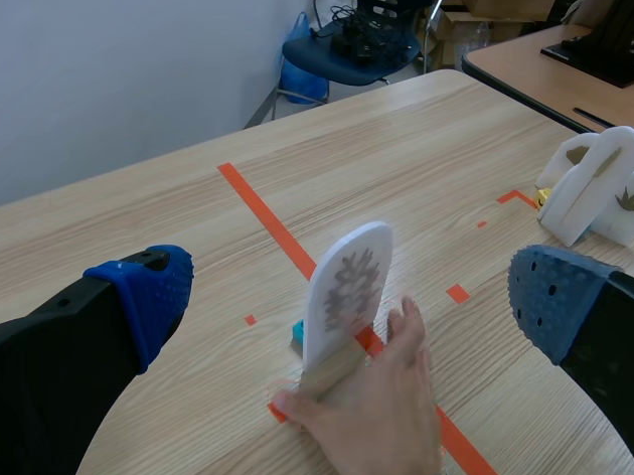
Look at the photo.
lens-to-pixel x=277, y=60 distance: 1892 mm
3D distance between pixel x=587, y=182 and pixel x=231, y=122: 1438 mm
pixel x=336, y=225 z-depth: 479 mm
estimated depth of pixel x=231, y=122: 1645 mm
